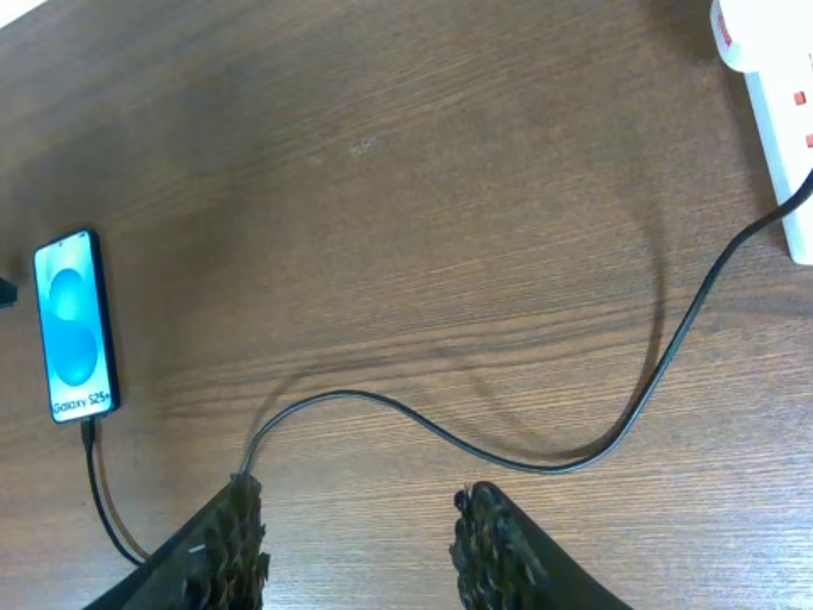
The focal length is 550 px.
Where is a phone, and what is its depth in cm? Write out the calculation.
Location: (70, 280)
Opposite edges: (64, 238), (86, 415)
Span in the image = sqrt((86 - 64)**2 + (415 - 238)**2) = 178 px
Actual span ~ 15.6 cm
Depth = focal length * actual span / span in the image = 550 * 15.6 / 178 = 48.2 cm
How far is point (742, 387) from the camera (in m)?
0.29
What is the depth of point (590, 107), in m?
0.33
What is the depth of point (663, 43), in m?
0.32
